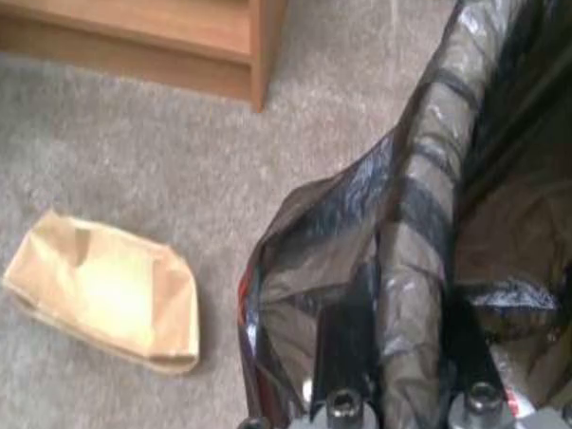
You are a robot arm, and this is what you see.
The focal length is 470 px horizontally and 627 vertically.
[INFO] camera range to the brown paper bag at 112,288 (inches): 18.7
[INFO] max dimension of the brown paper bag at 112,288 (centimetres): 18.0
